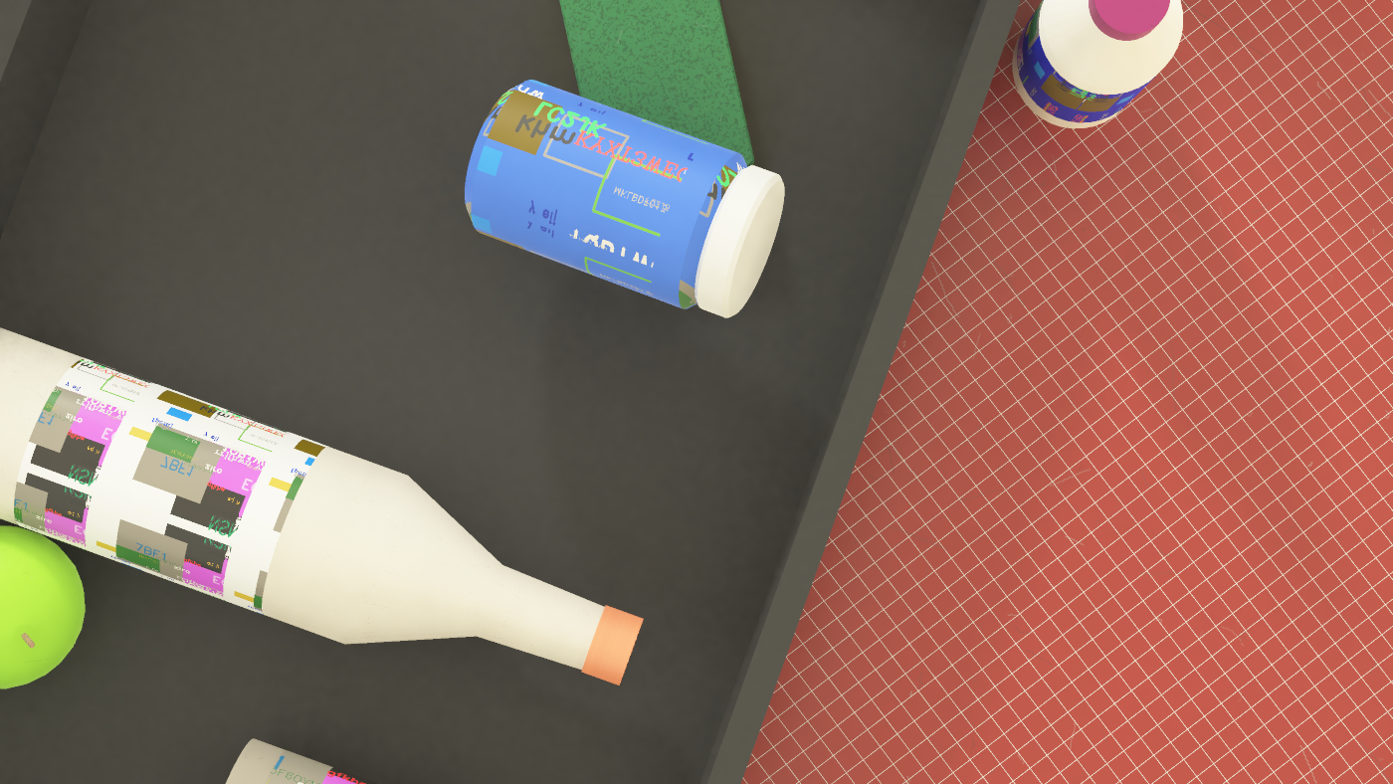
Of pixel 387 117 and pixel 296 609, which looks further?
pixel 387 117

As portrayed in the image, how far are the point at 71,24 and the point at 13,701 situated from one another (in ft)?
0.982

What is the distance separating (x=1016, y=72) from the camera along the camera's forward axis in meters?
1.021

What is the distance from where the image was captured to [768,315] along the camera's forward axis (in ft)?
3.347

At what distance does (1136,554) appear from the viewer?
101.7cm

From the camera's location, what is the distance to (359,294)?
40.16 inches

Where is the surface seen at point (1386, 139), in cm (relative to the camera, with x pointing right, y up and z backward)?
(30.9, 11.3, -102.9)

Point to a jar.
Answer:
(623, 198)

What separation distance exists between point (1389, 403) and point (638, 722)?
0.362m

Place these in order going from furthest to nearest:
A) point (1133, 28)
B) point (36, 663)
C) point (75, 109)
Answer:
point (75, 109) → point (36, 663) → point (1133, 28)

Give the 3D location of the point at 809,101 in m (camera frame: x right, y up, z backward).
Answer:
(0.051, 0.130, -1.026)

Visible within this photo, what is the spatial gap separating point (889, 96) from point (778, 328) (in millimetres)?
116

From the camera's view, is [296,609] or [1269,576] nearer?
[296,609]

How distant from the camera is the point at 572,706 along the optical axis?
3.308 ft

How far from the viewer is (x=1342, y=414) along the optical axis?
1.021m

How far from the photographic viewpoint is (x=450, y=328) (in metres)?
1.019

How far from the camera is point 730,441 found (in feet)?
3.334

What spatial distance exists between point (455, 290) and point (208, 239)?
0.368ft
